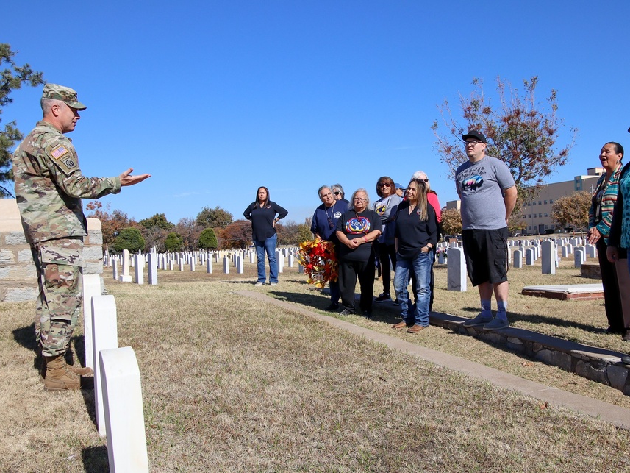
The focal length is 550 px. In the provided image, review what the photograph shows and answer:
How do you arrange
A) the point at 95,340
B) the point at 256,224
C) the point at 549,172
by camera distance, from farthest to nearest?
the point at 549,172 > the point at 256,224 > the point at 95,340

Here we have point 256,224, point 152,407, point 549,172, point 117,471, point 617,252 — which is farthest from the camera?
point 549,172

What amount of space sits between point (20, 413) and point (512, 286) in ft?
29.9

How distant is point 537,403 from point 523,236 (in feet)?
237

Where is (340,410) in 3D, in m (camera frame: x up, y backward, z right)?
(-1.13, -3.59, 0.17)

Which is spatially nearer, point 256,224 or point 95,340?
point 95,340

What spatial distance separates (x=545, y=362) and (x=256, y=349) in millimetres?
2686

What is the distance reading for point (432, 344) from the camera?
228 inches

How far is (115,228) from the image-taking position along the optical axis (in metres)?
53.4

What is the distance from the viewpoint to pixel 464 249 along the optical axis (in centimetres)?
604

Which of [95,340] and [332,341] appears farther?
[332,341]

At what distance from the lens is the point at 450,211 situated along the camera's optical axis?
2032 inches

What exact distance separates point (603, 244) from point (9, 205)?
804cm

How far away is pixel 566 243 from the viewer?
29.1m

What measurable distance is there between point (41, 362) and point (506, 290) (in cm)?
448

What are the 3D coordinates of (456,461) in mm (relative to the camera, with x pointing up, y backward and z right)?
(-1171, -2867, 735)

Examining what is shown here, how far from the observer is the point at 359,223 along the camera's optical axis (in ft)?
24.9

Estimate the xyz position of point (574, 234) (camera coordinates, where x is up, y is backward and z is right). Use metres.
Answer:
(0.21, -52.45, 24.89)

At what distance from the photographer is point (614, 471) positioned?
2.74 meters

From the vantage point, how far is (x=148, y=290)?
10140mm

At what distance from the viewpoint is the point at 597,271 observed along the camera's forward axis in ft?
39.0

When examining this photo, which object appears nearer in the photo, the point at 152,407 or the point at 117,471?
the point at 117,471

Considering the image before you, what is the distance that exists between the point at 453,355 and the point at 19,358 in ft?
12.5
